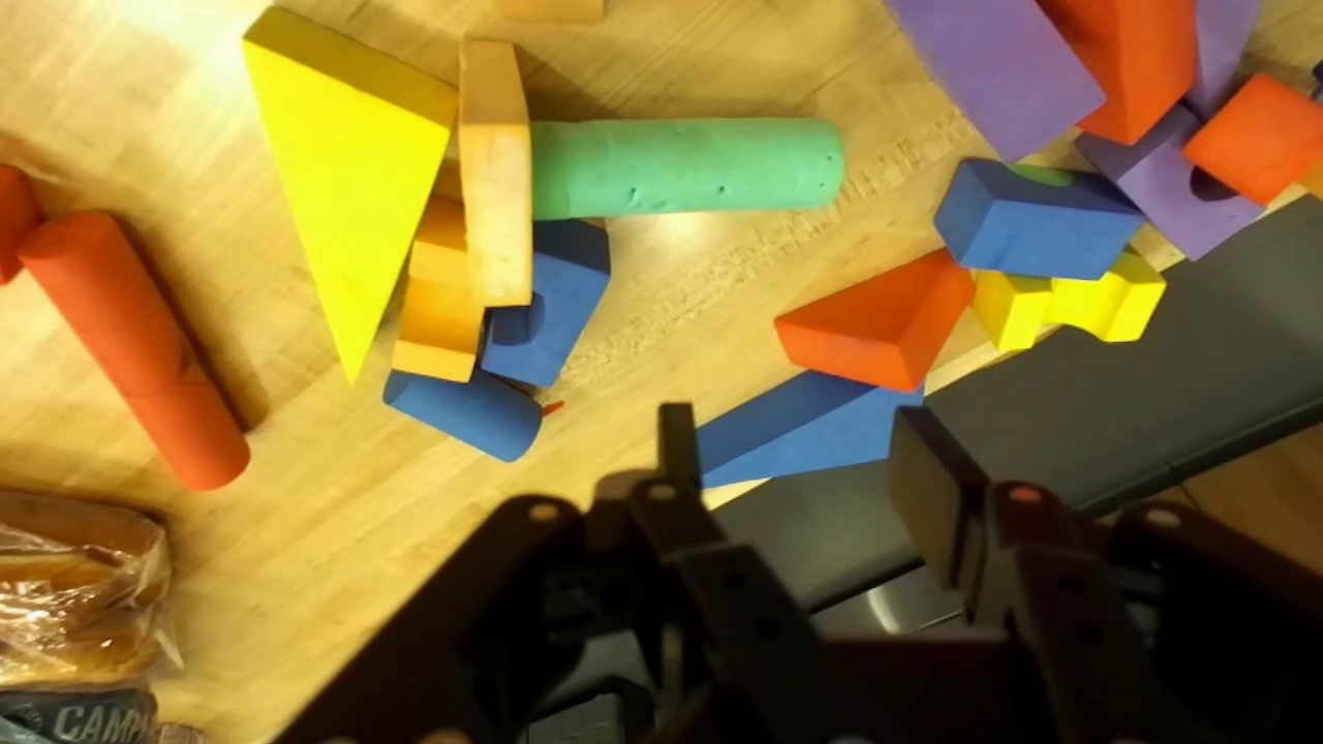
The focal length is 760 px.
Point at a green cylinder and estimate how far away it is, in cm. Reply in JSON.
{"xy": [617, 168], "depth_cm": 28.6}
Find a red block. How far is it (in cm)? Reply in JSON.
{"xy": [865, 337], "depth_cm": 37.0}
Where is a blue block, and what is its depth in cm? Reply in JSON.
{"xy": [1040, 220], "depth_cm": 32.9}
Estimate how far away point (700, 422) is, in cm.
45.3
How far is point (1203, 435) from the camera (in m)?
2.016
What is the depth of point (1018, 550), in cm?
10.4
